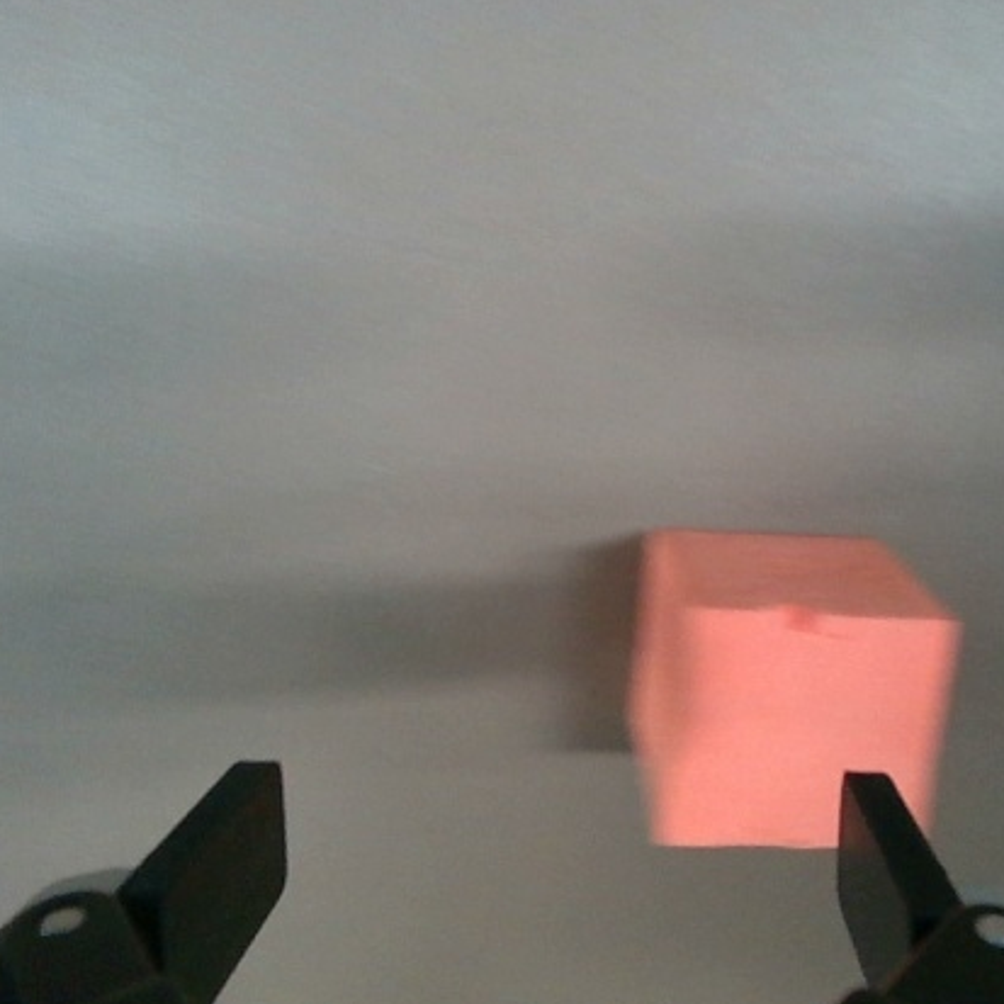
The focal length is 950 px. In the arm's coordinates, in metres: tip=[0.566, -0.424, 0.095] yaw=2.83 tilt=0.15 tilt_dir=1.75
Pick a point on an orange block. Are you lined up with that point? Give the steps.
Orange block: pixel (796, 657)
Spot straight below the gripper: (559, 616)
Gap right in the image ≈ 0.051 m
Gap up in the image ≈ 0.012 m (measured parallel to the ground, though from here the point appears below the landing spot)
Image right, in the arm's axes = (cos(yaw), sin(yaw)) = (cos(2.83), sin(2.83)) = (-0.952, 0.307)
Image up, in the arm's axes = (-sin(yaw), cos(yaw)) = (-0.307, -0.952)
Move = gap right * image right + gap up * image up = 0.051 * (-0.952, 0.307) + 0.012 * (-0.307, -0.952) = (-0.052, 0.004) m
New position = tip + move = (0.566, -0.424) + (-0.052, 0.004) = (0.514, -0.420) m
Length of the move = sqrt((-0.052)^2 + 0.004^2) = 0.052 m
Lined up (within 0.02 m)? 0.052 >= 0.02, so no
